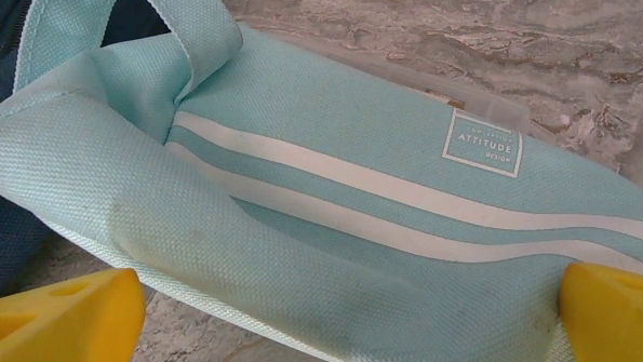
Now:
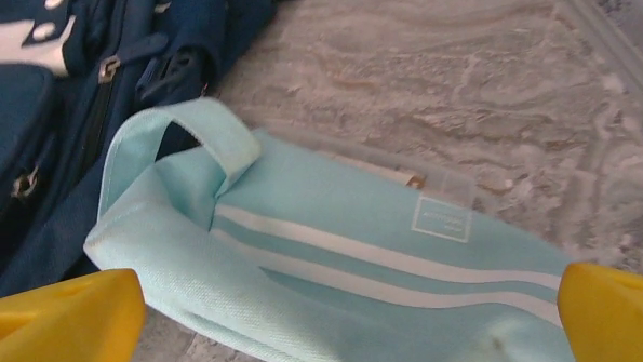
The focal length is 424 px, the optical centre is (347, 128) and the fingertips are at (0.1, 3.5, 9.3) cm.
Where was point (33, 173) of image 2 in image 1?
out of view
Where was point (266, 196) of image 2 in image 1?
[246, 103]
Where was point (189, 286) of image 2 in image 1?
[117, 215]
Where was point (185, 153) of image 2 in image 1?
[140, 41]
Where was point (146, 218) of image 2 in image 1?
[59, 114]
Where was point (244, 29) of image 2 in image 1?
out of view
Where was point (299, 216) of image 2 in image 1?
[290, 133]
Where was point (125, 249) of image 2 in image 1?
[22, 153]
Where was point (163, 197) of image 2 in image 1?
[95, 90]
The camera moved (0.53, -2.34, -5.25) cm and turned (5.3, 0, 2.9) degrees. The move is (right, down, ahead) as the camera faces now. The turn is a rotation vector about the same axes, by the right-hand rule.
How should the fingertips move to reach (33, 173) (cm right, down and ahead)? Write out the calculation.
Match in image 1: out of view, so can't triangulate
Depth ~ 18.5 cm
Right of the camera ~ -13.9 cm
Down from the camera ~ 2.0 cm
From the fingertips = (right, down, depth) - fingertips = (-13.9, 2.0, 18.5) - (0.1, 3.5, 9.3) = (-14.0, -1.5, 9.2) cm
Between the fingers? no
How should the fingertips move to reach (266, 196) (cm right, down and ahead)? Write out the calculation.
Match in image 1: (246, 103)
Lens distortion: small
Corrected for the turn = (246, 103) rotated by (-5.3, 0, -2.9) degrees = (246, 147)
Disparity in y = 147 - 196 = -49 px
Pixels from centre = 147 - 128 = 19 px
Depth = (focal length * move down - pixels from centre * move ahead) / disparity = (424 * (-2.34) - 19 * (-5.25)) / (-49) = (-992.16 - (-99.75)) / (-49) = -892.41 / (-49) = 18.2 cm
Right of the camera = (x - centre x) * depth / focal length = (266 - 347) * 18.2 / 424 = -3.5 cm
Down from the camera = (y - centre y) * depth / focal length = (196 - 128) * 18.2 / 424 = 2.9 cm
From the fingertips = (right, down, depth) - fingertips = (-3.5, 2.9, 18.2) - (0.1, 3.5, 9.3) = (-3.6, -0.6, 8.9) cm
Between the fingers? no
